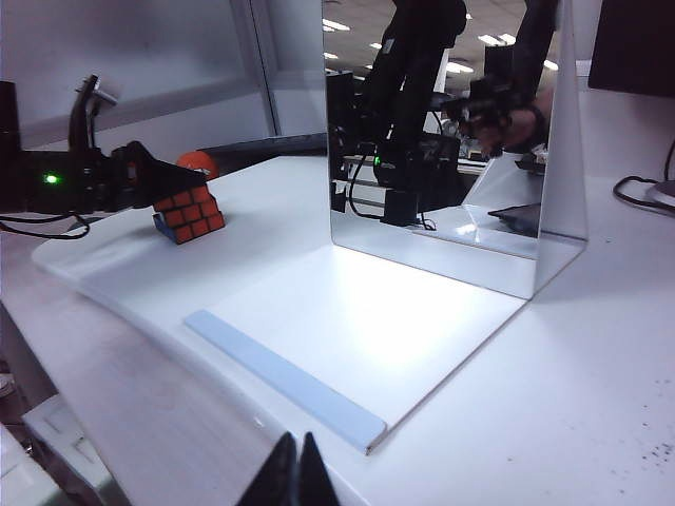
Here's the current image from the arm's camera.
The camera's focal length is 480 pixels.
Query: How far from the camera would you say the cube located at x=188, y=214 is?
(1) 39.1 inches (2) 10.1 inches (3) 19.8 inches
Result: 3
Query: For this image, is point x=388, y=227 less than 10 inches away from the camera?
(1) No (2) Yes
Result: 1
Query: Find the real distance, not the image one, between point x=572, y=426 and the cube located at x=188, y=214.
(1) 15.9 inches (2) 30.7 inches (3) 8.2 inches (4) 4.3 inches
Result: 1
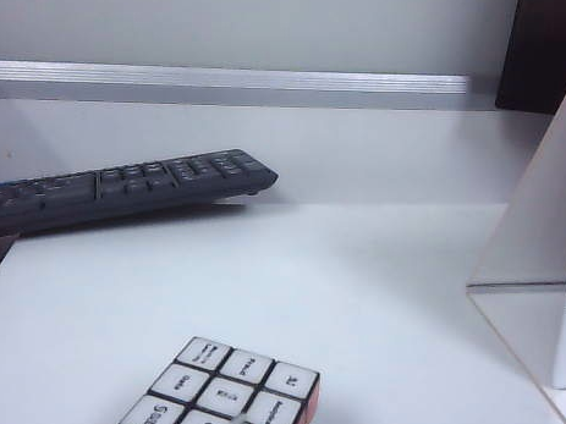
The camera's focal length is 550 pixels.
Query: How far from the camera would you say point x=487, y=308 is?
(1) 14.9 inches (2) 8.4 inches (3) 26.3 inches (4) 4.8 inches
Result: 1
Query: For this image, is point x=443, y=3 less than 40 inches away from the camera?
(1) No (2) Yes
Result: 2
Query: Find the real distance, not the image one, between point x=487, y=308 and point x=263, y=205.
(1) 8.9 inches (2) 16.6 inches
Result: 1
